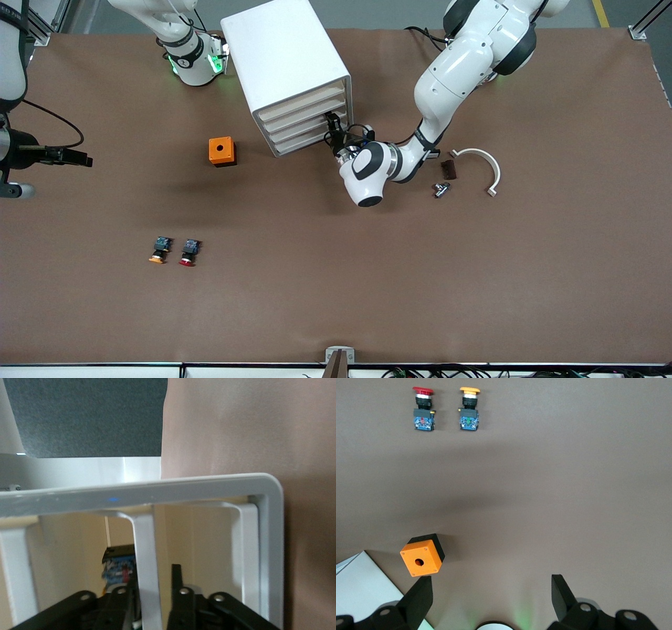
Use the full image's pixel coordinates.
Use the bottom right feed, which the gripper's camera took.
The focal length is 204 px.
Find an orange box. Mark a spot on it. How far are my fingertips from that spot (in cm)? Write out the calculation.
Where the fingertips would meet: at (492, 578), depth ≈ 16.4 cm
Orange box: at (421, 553), depth ≈ 48.4 cm
Forward = object depth - fingertip depth = 48.4 - 16.4 = 32.0 cm
Right of the fingertips ≈ -18.9 cm
Down from the fingertips ≈ 5.7 cm
Distance = √(forward² + right² + down²) = √(32.0² + (-18.9)² + 5.7²) = 37.6 cm
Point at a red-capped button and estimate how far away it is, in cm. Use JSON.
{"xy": [422, 409], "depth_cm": 39.9}
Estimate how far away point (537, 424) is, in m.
0.433
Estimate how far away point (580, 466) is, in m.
0.467
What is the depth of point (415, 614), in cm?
12.1
